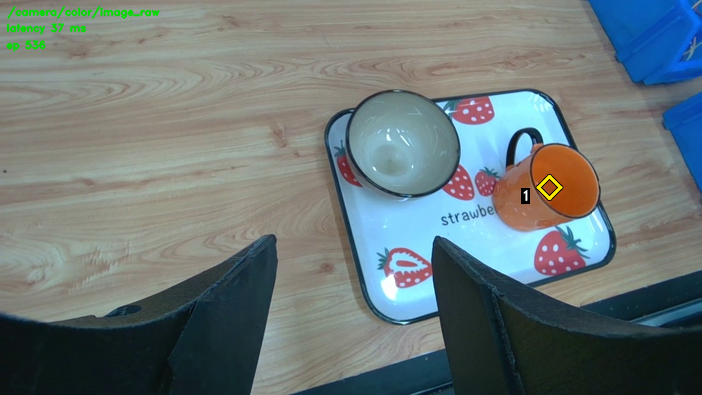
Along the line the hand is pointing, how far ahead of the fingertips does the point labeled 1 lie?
8.8 inches.

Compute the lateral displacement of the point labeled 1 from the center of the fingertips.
9.6 inches right.

